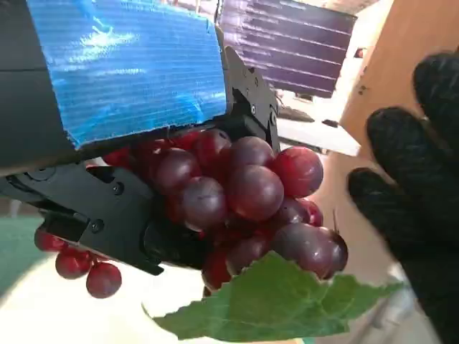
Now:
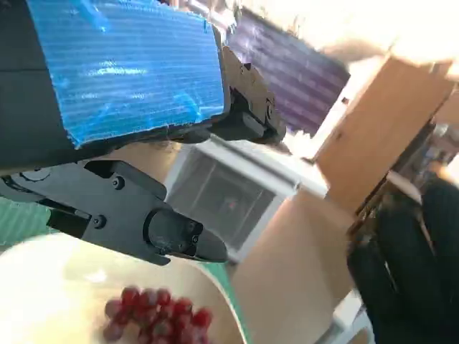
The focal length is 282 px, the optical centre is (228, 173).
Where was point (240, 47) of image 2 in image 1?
[232, 25]
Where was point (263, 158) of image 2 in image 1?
[282, 131]
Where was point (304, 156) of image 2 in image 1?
[327, 119]
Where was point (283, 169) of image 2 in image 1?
[306, 138]
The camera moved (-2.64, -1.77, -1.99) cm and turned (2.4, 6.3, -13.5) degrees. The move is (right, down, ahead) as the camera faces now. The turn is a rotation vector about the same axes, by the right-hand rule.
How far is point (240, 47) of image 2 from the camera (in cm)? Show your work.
In image 1: (232, 25)
Lens distortion: small
Corrected for the turn = (232, 25) rotated by (-2.4, -6.3, 13.5) degrees = (234, 41)
Shift in x = 234 - 240 = -6 px, too small to triangulate
Estimated depth: about 124.4 cm
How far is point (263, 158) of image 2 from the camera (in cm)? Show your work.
In image 1: (282, 131)
Lens distortion: small
Corrected for the turn = (282, 131) rotated by (-2.4, -6.3, 13.5) degrees = (257, 153)
Shift in x = 257 - 263 = -6 px, too small to triangulate
Estimated depth: about 126.1 cm
